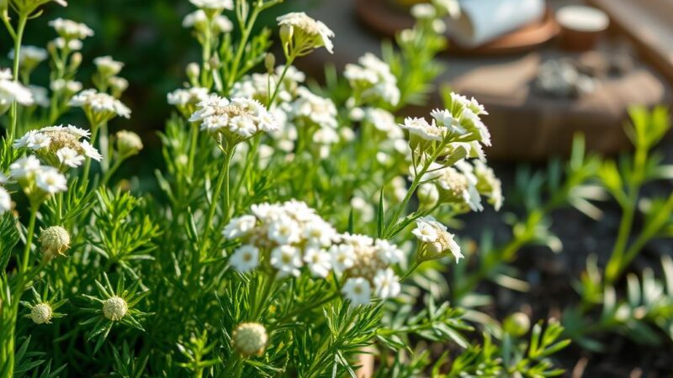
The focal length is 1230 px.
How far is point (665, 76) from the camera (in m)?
1.151
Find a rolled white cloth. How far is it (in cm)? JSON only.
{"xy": [495, 12], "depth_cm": 115.5}
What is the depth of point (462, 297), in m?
0.945
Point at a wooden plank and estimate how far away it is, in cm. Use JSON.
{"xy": [655, 34], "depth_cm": 120.5}
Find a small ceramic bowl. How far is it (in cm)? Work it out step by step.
Location: (580, 26)
Edges: (559, 34), (609, 20)
Apparent span = sqrt((609 - 559)^2 + (34 - 20)^2) = 52 px
Real span: about 5.0 cm
Depth = focal length * real span / apparent span = 1230 * 5.0 / 52 = 118.3 cm
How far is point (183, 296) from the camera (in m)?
0.780
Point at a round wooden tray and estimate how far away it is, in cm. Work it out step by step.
Location: (400, 20)
Edges: (356, 10), (553, 37)
Apparent span = sqrt((553 - 356)^2 + (37 - 10)^2) = 199 px
Real span: about 19.4 cm
Depth = focal length * real span / apparent span = 1230 * 19.4 / 199 = 119.9 cm
